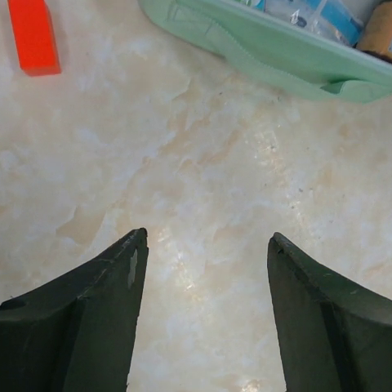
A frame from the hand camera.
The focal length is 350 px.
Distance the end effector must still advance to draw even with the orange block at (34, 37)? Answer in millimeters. 176 millimeters
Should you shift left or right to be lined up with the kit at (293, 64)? right
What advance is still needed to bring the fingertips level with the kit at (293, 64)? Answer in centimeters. 17.7 centimeters
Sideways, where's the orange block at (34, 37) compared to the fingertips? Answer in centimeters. 12.7 centimeters left
